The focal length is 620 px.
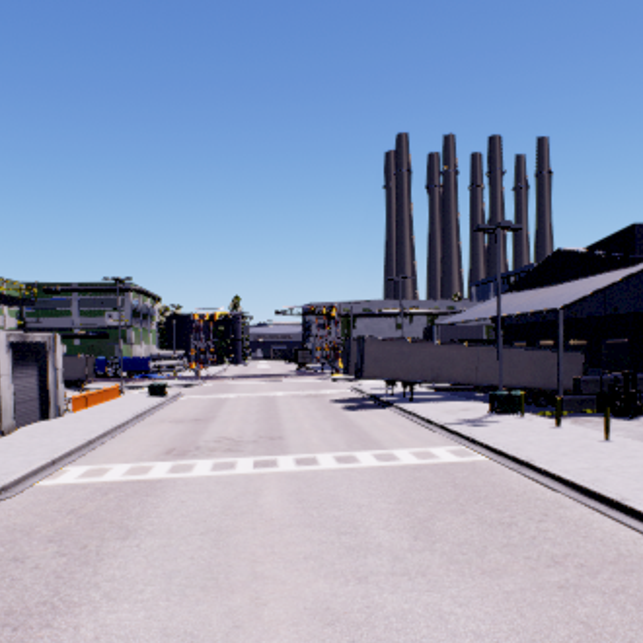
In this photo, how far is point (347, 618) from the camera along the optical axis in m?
8.74

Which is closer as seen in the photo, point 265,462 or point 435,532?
point 435,532

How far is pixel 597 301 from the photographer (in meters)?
40.2

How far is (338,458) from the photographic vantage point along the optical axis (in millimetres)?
21695

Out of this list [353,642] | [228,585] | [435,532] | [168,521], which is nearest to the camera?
[353,642]

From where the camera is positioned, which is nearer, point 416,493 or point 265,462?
point 416,493

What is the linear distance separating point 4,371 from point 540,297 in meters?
31.7

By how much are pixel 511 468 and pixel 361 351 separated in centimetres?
2219

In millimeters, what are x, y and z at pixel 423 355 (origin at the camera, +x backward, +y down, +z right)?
(-40556, 2456, 6805)

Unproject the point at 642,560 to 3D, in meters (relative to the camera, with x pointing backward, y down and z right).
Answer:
(-10.51, 4.31, 5.75)

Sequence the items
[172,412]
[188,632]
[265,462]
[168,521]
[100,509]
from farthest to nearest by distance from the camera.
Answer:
[172,412] > [265,462] > [100,509] > [168,521] > [188,632]

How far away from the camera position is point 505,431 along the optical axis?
25021 millimetres

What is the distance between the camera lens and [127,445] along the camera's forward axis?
2681 centimetres

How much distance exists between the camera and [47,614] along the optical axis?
9.43 meters

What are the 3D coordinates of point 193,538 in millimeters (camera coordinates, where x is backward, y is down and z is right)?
(-12989, 4661, -2673)

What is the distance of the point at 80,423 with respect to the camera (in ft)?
109

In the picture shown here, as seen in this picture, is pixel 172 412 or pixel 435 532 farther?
pixel 172 412

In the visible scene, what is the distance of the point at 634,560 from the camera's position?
10521 mm

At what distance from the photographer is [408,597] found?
9.40 meters

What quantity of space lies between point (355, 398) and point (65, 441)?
23998mm

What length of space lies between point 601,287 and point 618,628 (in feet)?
92.7

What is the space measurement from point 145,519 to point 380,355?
2696 cm

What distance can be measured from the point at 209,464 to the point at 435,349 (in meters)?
22.5
